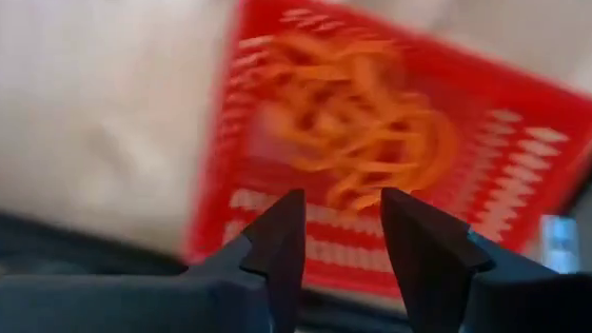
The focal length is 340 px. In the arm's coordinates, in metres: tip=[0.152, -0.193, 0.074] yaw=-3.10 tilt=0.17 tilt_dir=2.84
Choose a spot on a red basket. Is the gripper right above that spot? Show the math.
Red basket: at (528, 123)
Spot straight below the gripper: (308, 131)
Offset right in the picture ≈ 0.104 m
Offset up in the picture ≈ 0.006 m
Picture right, in the arm's axes = (cos(yaw), sin(yaw)) = (cos(-3.10), sin(-3.10)) = (-0.999, -0.042)
Picture up, in the arm's axes = (-sin(yaw), cos(yaw)) = (0.042, -0.999)
Move = offset right × picture right + offset up × picture up = 0.104 × (-0.999, -0.042) + 0.006 × (0.042, -0.999) = (-0.104, -0.010) m
Target = tip + move = (0.152, -0.193) + (-0.104, -0.010) = (0.048, -0.203) m
Distance to move = √((-0.104)² + (-0.010)²) = 0.104 m
Lined up (within 0.02 m)? 0.104 ≥ 0.02, so no
